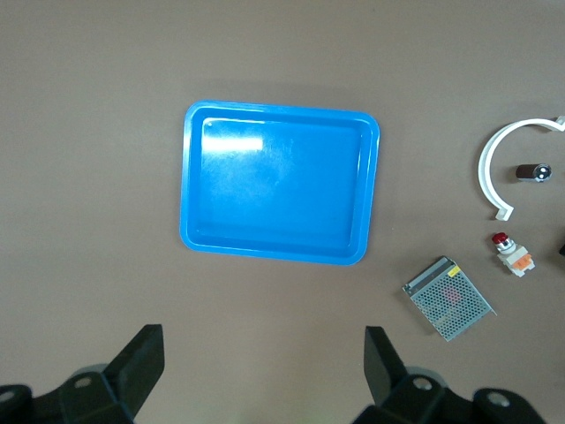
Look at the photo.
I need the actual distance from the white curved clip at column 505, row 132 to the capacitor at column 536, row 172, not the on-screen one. 3.2 inches
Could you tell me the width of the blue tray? 13.0 inches
